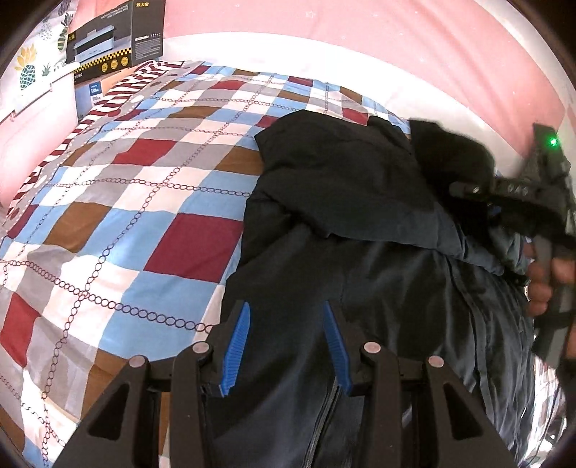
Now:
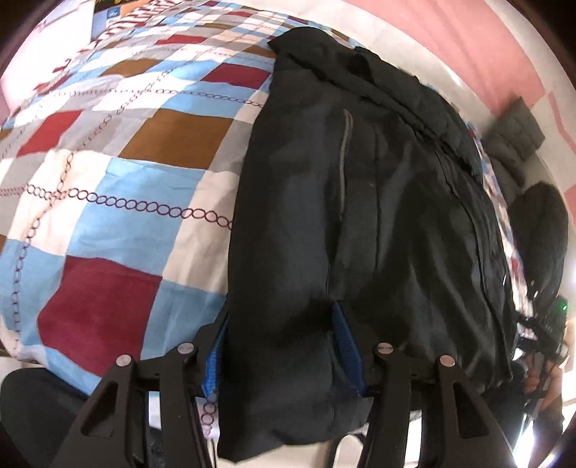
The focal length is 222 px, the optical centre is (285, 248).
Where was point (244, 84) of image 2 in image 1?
[201, 272]
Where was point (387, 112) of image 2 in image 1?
[417, 266]
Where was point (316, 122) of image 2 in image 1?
[282, 410]
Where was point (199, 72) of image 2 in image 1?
[143, 249]
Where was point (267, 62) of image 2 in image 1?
[245, 190]
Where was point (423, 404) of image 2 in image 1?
on the gripper
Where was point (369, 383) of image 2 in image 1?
on the gripper
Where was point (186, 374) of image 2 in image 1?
on the gripper
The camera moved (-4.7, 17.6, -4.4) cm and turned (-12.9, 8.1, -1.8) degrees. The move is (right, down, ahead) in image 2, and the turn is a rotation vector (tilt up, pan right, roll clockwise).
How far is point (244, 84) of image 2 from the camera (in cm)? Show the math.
Same point in image 1: (201, 272)
Lens distortion: too large to triangulate
Depth by eye ≈ 20.9 cm
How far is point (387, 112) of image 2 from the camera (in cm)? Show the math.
Same point in image 1: (417, 266)
Lens distortion: too large to triangulate
Depth by eye ≈ 25.5 cm
